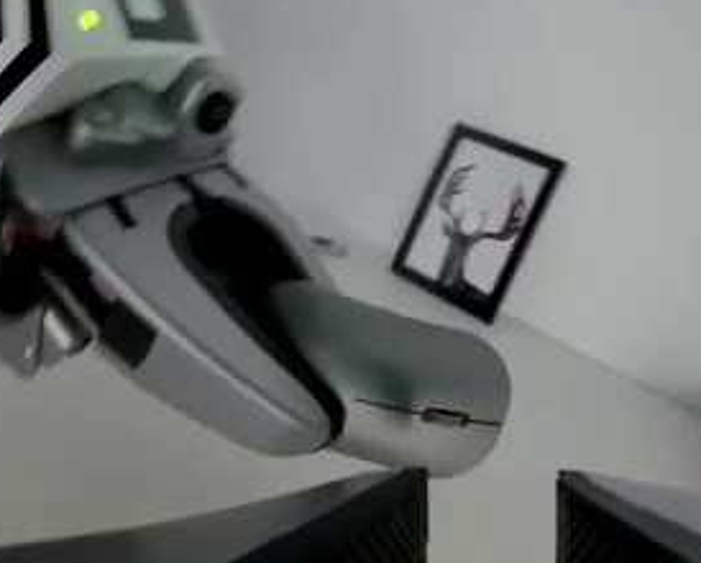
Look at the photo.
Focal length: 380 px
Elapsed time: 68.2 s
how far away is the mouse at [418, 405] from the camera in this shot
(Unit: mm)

129 mm

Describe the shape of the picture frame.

Rectangular

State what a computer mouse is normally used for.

Moving a cursor and clicking

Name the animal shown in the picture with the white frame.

The picture's frame is actually black, and it shows a deer with antlers.

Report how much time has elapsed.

68.2 seconds have elapsed.

